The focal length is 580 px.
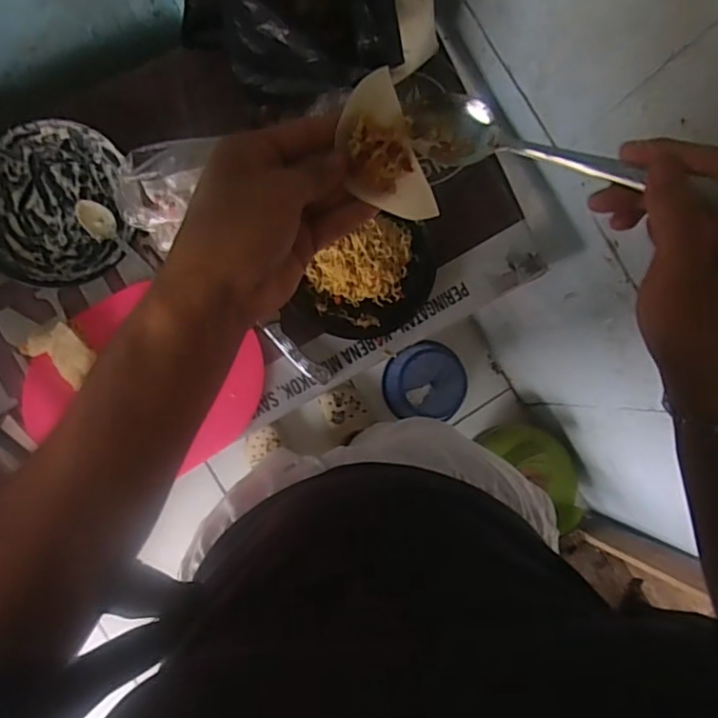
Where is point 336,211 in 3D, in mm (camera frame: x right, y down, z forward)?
(-13, -85, 332)

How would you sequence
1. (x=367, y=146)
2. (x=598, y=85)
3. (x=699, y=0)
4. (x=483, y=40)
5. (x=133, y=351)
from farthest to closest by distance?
1. (x=483, y=40)
2. (x=598, y=85)
3. (x=699, y=0)
4. (x=367, y=146)
5. (x=133, y=351)

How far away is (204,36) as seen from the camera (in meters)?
0.685

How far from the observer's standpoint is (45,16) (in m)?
0.679

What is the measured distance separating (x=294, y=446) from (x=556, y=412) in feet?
1.992

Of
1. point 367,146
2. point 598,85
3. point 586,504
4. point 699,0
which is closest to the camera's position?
point 367,146

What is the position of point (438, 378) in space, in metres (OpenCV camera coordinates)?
(0.186, 0.046, 1.349)

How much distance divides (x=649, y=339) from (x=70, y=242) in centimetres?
67.4

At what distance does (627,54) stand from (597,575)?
3.710 feet

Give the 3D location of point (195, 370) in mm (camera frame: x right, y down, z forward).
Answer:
(-83, 6, 294)

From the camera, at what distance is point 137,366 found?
0.281 metres

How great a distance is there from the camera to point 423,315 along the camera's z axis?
771 millimetres

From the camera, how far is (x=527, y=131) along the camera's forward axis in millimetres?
807

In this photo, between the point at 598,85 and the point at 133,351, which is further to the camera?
the point at 598,85

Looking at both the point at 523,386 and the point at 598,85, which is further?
the point at 523,386

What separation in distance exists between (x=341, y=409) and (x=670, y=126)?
93.0 cm

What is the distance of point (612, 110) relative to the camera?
64.9 centimetres

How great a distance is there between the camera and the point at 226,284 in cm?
27.6

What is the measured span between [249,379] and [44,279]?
27.6 centimetres

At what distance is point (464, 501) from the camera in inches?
19.30

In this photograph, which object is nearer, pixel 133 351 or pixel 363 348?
pixel 133 351

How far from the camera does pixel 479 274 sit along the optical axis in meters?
0.782

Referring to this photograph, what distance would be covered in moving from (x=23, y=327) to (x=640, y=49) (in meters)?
0.748
